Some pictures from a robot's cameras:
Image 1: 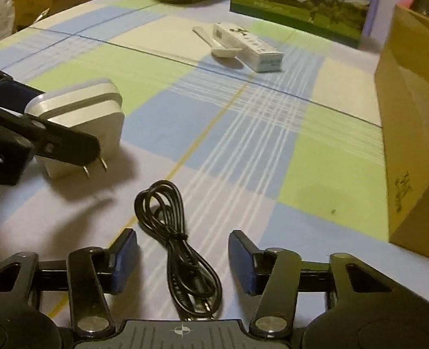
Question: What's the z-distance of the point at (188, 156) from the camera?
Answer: Looks like 23.1 centimetres.

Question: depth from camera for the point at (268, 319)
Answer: Around 6.2 centimetres.

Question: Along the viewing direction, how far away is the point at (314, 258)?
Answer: I'd estimate 17.9 centimetres.

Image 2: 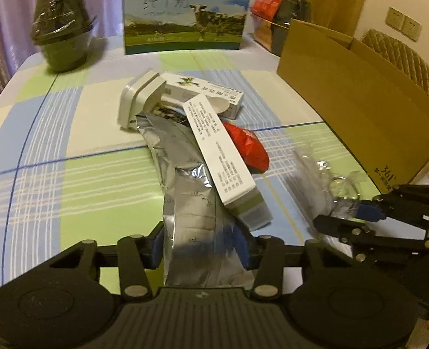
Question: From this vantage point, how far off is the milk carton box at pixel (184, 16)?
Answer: That's 37.0 centimetres.

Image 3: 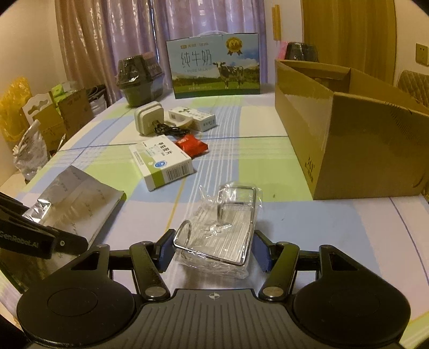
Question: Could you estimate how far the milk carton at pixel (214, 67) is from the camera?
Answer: Approximately 52.4 centimetres.

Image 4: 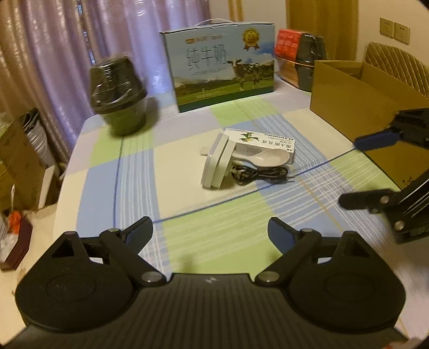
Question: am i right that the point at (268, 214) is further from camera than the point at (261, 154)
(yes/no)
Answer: No

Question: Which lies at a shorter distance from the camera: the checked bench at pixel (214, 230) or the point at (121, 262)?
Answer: Should be the point at (121, 262).

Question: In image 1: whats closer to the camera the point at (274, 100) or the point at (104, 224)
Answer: The point at (104, 224).

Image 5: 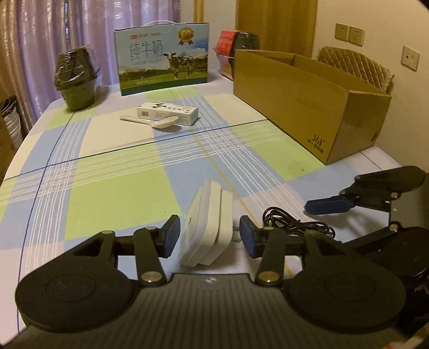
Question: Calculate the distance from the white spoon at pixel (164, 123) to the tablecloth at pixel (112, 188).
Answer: Roughly 15.6 centimetres.

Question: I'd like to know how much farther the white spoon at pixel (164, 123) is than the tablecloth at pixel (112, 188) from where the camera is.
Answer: It's 10.2 centimetres deeper.

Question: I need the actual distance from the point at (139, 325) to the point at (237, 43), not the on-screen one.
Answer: That's roughly 65.8 centimetres.

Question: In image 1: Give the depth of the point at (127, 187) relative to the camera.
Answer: Estimated at 19.9 centimetres.

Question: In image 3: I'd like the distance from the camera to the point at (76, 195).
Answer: 18.5 centimetres or so.

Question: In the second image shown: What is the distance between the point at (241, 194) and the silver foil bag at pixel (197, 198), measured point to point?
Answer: My estimate is 2.8 centimetres.

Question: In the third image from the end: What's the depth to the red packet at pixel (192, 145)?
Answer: Somewhere near 31.9 centimetres.

